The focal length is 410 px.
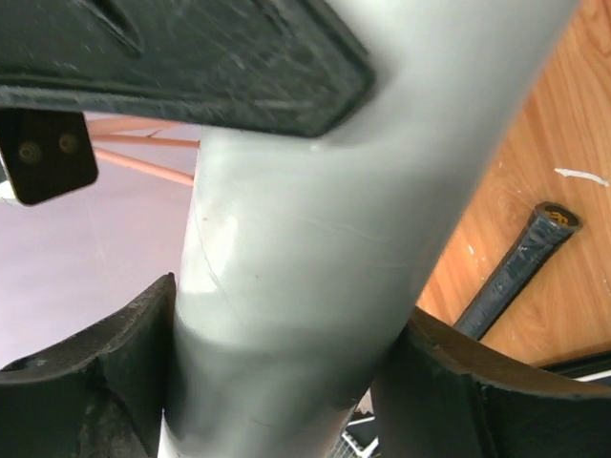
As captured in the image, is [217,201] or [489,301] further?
[489,301]

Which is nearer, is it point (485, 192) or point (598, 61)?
point (598, 61)

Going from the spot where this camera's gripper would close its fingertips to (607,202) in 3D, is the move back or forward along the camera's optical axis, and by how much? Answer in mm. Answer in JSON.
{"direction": "forward", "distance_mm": 128}

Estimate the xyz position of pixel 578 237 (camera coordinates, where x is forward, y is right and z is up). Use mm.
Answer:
(296, 188, -6)

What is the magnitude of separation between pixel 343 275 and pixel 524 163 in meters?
0.285

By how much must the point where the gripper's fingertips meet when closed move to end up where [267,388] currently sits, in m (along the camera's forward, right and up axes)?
(-0.053, 0.003, -0.018)

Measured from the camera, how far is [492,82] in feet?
0.209

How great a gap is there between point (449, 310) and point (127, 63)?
0.395m

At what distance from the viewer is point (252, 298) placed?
8.5cm

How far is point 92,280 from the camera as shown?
0.668m

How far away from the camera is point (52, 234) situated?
0.653 meters

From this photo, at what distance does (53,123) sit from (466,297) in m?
0.349

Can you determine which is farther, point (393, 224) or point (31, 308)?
point (31, 308)

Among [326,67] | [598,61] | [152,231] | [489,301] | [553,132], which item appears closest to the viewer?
[326,67]

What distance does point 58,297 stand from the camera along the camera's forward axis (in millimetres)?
637

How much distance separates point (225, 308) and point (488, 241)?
1.029ft

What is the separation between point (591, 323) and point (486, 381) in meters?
0.298

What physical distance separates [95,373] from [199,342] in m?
0.030

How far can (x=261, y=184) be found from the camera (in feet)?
0.246

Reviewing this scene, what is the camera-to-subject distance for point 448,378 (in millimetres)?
74

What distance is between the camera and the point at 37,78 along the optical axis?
2.57 inches

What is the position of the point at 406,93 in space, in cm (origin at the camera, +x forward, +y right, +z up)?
(6.2, 1.5, 2.0)

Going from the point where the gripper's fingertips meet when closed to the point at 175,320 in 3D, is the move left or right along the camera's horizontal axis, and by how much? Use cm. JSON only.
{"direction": "left", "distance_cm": 2.3}

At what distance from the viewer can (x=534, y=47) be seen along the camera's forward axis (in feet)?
0.207

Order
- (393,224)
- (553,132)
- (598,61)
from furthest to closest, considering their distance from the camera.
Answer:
(553,132) → (598,61) → (393,224)

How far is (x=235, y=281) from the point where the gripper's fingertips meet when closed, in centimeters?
6.4

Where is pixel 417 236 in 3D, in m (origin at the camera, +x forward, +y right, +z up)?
(0.079, 0.021, -0.001)
